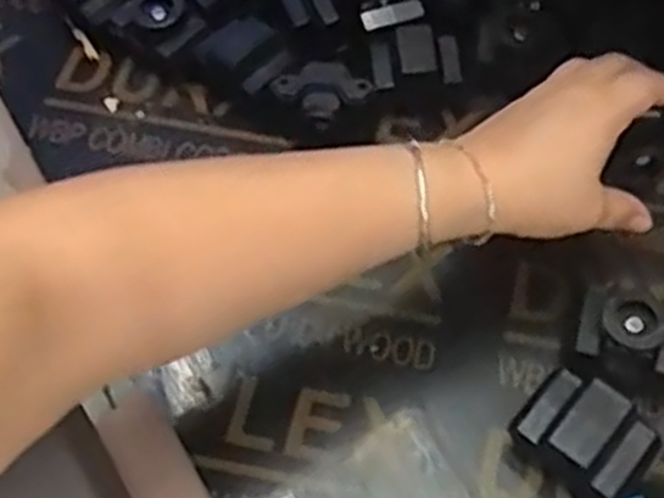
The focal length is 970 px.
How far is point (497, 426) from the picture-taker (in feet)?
1.54

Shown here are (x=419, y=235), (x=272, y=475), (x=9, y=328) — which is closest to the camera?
(x=9, y=328)

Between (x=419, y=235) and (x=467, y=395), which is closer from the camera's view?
(x=419, y=235)

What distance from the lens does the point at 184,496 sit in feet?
1.50

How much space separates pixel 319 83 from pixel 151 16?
116 millimetres

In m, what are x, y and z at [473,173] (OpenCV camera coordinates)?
(0.062, -0.033, 0.421)

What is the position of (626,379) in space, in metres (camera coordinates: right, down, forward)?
(0.141, 0.062, 0.455)

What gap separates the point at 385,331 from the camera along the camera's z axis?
1.633 ft

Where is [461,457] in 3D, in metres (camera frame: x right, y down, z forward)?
(0.062, 0.099, 0.460)

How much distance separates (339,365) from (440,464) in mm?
72

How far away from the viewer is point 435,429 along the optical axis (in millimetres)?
469

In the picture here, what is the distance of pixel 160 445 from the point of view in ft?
1.54

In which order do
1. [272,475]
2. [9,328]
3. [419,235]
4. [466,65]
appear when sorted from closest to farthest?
[9,328] < [419,235] < [272,475] < [466,65]

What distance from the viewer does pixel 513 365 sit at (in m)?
0.49

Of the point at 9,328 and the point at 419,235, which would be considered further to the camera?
the point at 419,235

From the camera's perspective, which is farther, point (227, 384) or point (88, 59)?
point (88, 59)

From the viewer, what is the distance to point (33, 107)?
1.946ft

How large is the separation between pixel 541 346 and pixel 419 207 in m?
0.13

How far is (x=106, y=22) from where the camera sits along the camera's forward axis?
1.963 feet

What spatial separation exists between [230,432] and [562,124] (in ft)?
0.71

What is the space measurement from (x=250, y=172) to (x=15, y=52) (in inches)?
11.36

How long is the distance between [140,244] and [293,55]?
0.779ft

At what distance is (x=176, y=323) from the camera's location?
37.9 centimetres
